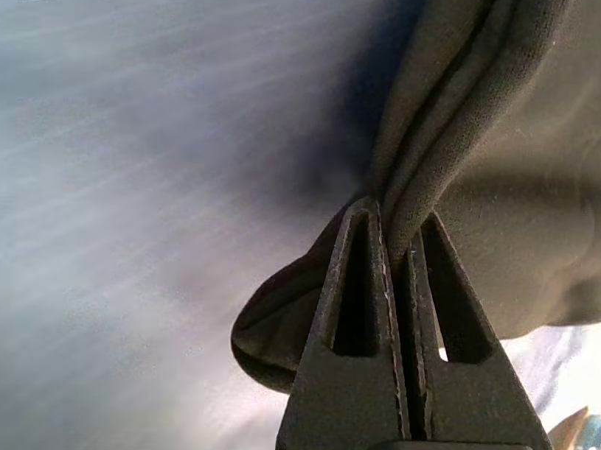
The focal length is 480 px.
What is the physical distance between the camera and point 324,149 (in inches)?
6.19

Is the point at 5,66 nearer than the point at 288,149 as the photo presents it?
Yes

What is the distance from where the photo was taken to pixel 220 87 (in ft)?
0.419

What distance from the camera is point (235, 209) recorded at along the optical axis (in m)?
0.150

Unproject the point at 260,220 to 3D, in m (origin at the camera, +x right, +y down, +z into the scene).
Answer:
(-0.012, -0.001, 0.158)

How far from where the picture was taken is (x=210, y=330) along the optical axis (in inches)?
6.68

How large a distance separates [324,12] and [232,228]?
0.069 meters

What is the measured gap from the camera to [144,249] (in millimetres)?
140

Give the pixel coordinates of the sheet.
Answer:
[58, 176]

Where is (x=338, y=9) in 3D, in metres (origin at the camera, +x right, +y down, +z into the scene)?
(0.011, -0.060, 0.134)

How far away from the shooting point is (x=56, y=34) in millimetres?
104

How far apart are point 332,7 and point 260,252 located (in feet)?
0.263

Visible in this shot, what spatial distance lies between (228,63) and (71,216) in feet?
0.180

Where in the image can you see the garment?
[574, 102]

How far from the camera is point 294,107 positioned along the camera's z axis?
0.143m

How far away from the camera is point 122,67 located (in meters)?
0.113
